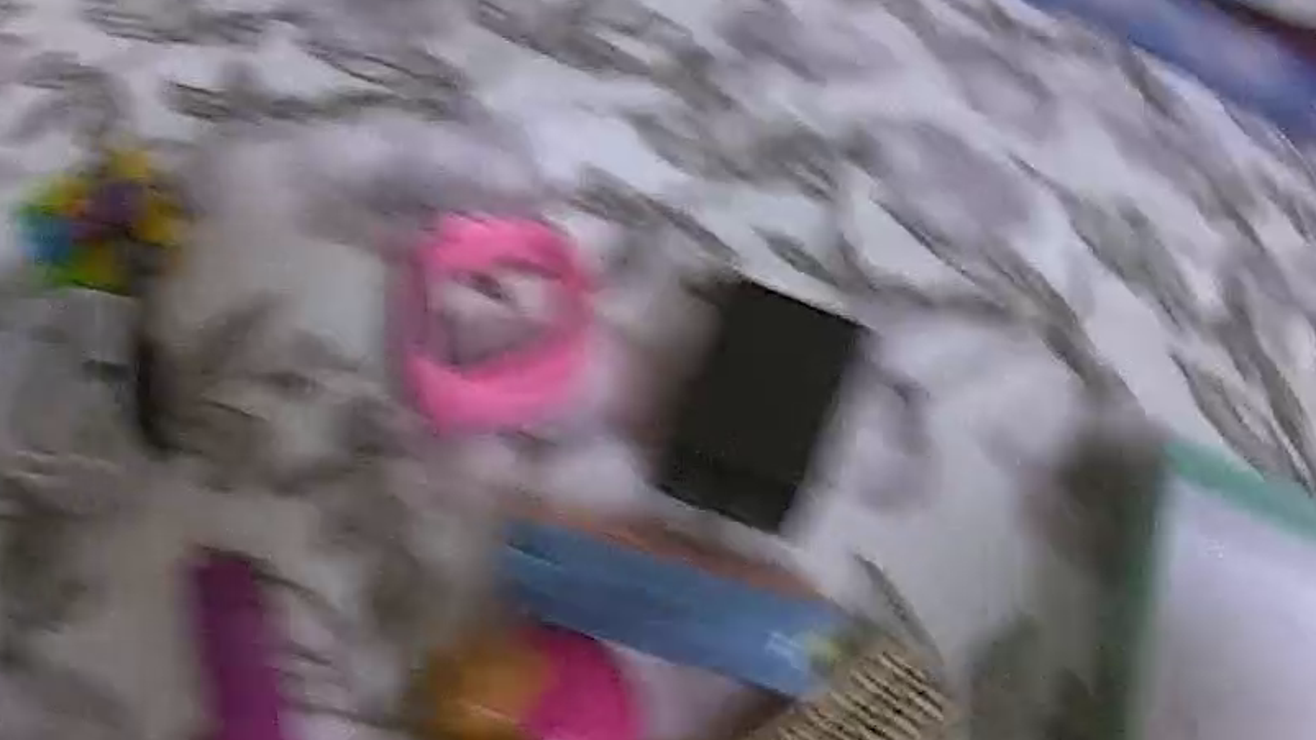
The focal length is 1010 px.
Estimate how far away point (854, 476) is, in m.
0.26
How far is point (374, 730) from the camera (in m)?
0.21
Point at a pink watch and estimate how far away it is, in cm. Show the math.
Location: (524, 383)
Edges: (392, 324), (591, 324)
Size in pixels = 591 - 392 = 199 px
True size ≈ 5.0 cm
Distance = focal length × true size / size in pixels = 1010 × 5.0 / 199 = 25.4 cm
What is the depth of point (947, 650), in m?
0.24
